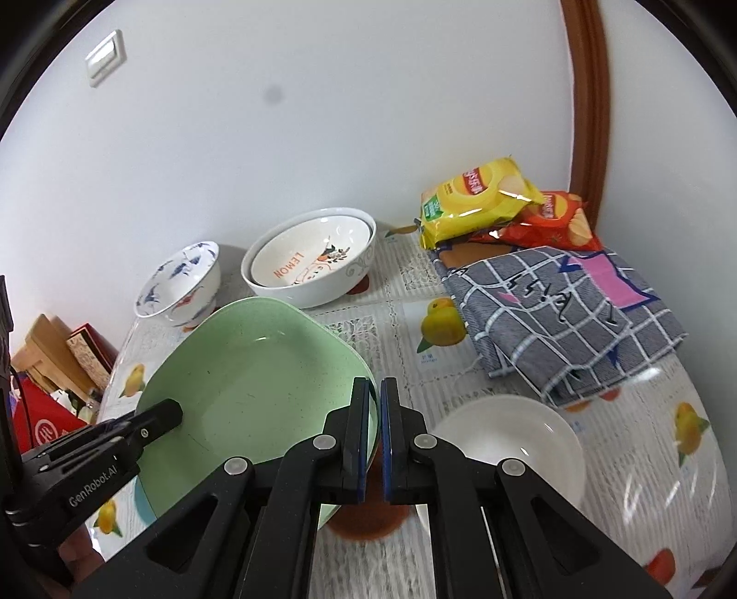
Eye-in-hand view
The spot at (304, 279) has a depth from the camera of 40 cm.
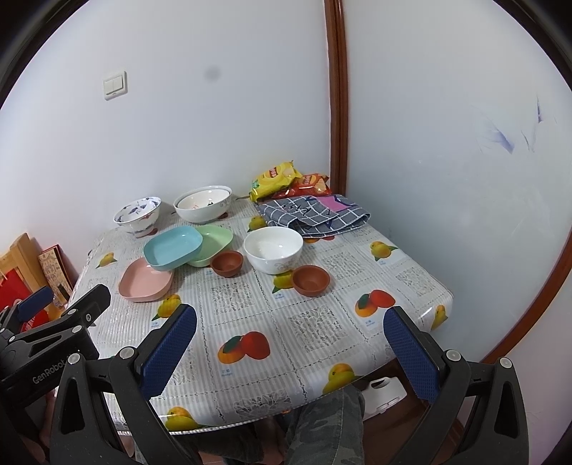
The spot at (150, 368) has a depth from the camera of 6 cm.
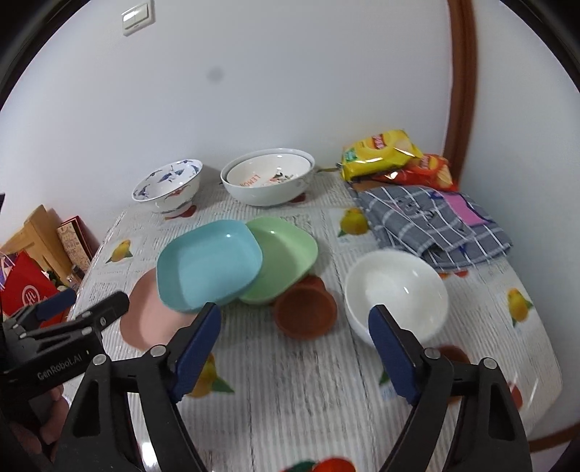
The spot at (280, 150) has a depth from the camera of 50 cm.
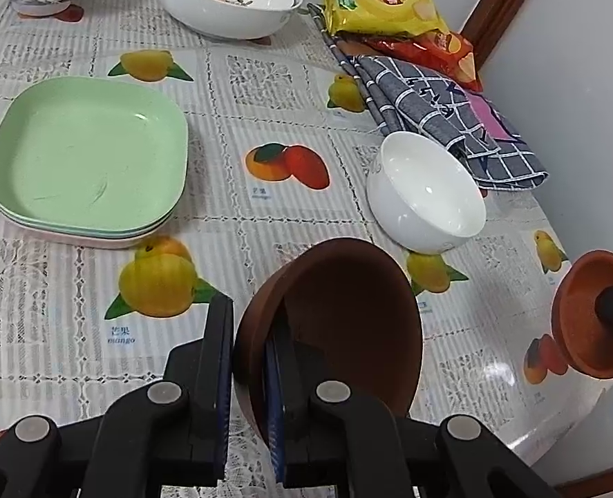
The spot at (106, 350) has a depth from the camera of 24 cm.
